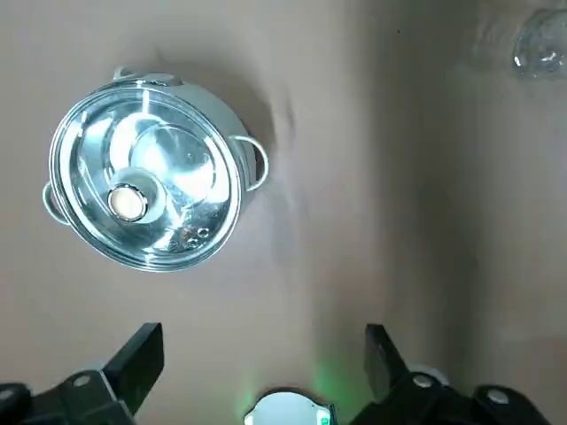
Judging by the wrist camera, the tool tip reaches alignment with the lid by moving up.
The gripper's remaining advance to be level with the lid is 9.6 inches.
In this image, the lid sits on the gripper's left.
